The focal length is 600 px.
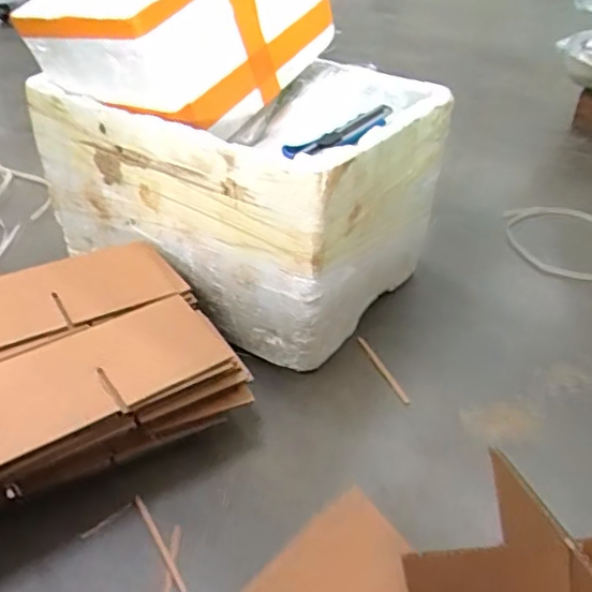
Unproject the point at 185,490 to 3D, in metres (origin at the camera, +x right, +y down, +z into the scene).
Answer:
(-0.122, 0.213, 0.659)

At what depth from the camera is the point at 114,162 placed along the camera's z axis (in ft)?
2.580

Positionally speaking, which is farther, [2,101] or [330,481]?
[2,101]

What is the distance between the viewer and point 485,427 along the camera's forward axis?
726 mm

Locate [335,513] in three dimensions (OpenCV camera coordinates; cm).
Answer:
(3.6, 19.9, 55.1)

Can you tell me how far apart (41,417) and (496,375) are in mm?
574

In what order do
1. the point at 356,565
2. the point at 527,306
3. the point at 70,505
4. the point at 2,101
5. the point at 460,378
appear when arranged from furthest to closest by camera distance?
the point at 2,101 → the point at 527,306 → the point at 460,378 → the point at 70,505 → the point at 356,565

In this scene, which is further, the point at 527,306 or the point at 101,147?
the point at 527,306

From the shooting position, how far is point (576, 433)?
0.721m

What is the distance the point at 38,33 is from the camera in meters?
0.745

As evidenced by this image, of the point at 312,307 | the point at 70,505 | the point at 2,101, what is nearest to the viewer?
the point at 70,505

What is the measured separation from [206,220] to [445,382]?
38.3cm

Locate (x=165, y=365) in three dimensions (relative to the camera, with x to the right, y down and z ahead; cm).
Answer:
(-13.9, 7.4, 64.0)

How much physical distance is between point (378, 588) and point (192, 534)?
0.195m

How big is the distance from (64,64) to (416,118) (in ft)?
1.487

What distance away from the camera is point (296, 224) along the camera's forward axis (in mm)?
662

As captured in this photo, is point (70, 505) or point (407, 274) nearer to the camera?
point (70, 505)

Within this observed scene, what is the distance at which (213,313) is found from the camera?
835 millimetres

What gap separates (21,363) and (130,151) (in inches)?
11.51

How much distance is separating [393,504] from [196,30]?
57.7 centimetres

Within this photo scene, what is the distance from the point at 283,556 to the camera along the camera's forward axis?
52.2cm

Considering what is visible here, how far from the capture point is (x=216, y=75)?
29.04 inches

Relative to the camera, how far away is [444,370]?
836 mm
